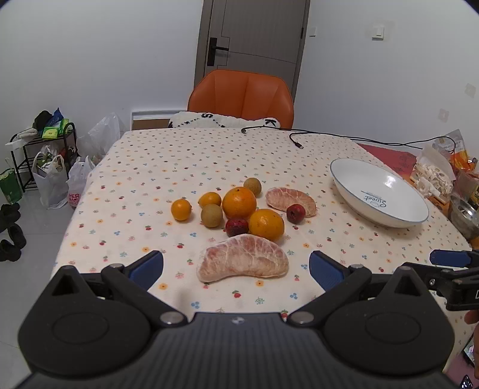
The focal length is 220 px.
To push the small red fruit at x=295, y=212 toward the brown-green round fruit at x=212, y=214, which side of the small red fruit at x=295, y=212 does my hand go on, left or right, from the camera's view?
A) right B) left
A) right
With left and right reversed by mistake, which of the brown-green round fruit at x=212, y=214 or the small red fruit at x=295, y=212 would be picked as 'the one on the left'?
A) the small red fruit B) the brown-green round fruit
A) the small red fruit
